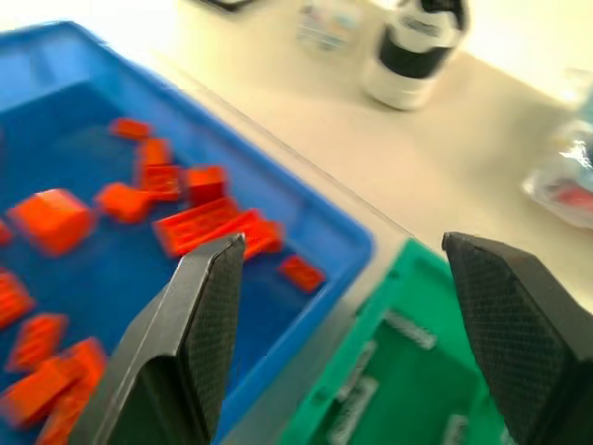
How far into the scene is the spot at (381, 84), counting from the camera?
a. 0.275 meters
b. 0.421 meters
b.
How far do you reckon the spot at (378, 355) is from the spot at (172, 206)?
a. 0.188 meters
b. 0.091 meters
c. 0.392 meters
a.
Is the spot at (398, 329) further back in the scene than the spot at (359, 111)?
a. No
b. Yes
a.
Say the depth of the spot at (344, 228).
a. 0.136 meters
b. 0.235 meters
b.
